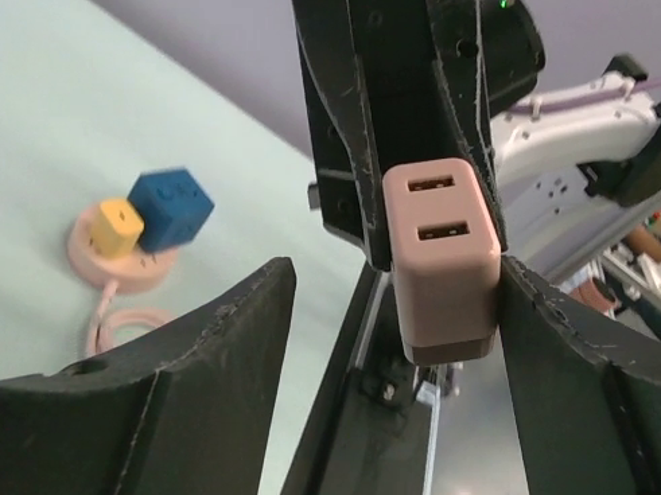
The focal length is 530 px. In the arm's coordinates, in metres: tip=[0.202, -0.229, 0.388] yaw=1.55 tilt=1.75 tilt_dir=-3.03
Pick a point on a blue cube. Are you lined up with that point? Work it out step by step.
Blue cube: at (170, 201)
Where the gripper would land if lowered straight down: (391, 268)
Offset right in the picture ≈ -0.065 m
Offset up in the picture ≈ 0.307 m
Picture right, in the arm's axes = (cos(yaw), sin(yaw)) = (cos(1.55), sin(1.55)) = (0.021, 1.000)
Picture up, in the arm's axes = (-sin(yaw), cos(yaw)) = (-1.000, 0.021)
Move = offset right × picture right + offset up × picture up = -0.065 × (0.021, 1.000) + 0.307 × (-1.000, 0.021) = (-0.308, -0.059) m
Goal = tip + move = (0.202, -0.229) + (-0.308, -0.059) = (-0.106, -0.288) m
Length of the move = √((-0.308)² + (-0.059)²) = 0.314 m
Lined up (within 0.02 m)? 0.314 ≥ 0.02, so no
